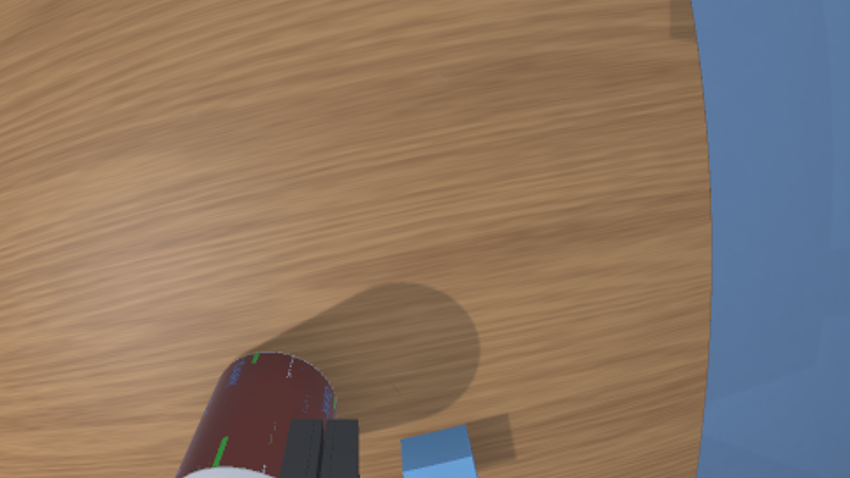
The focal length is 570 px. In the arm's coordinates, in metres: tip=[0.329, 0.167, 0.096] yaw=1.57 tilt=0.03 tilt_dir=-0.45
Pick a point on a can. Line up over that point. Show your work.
Can: at (243, 459)
Going straight down, the gripper lands at: (355, 226)
Gap right in the picture ≈ -0.044 m
Gap up in the picture ≈ -0.072 m
Picture right, in the arm's axes = (cos(yaw), sin(yaw)) = (cos(1.57), sin(1.57)) = (0.001, 1.000)
Picture up, in the arm's axes = (-sin(yaw), cos(yaw)) = (-1.000, 0.001)
Move = gap right × picture right + gap up × picture up = -0.044 × (0.001, 1.000) + (-0.072) × (-1.000, 0.001) = (0.072, -0.044) m
New position = tip + move = (0.329, 0.167) + (0.072, -0.044) = (0.401, 0.123) m
Distance to move = √(0.072² + (-0.044)²) = 0.084 m
Already lined up (within 0.02 m)? 0.084 ≥ 0.02, so no
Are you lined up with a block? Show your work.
Block: at (439, 470)
Going straight down, the gripper lands at: (355, 226)
Gap right in the picture ≈ 0.048 m
Gap up in the picture ≈ -0.134 m
Picture right, in the arm's axes = (cos(yaw), sin(yaw)) = (cos(1.57), sin(1.57)) = (0.001, 1.000)
Picture up, in the arm's axes = (-sin(yaw), cos(yaw)) = (-1.000, 0.001)
Move = gap right × picture right + gap up × picture up = 0.048 × (0.001, 1.000) + (-0.134) × (-1.000, 0.001) = (0.134, 0.048) m
New position = tip + move = (0.329, 0.167) + (0.134, 0.048) = (0.463, 0.215) m
Distance to move = √(0.134² + 0.048²) = 0.142 m
Lined up (within 0.02 m)? 0.142 ≥ 0.02, so no
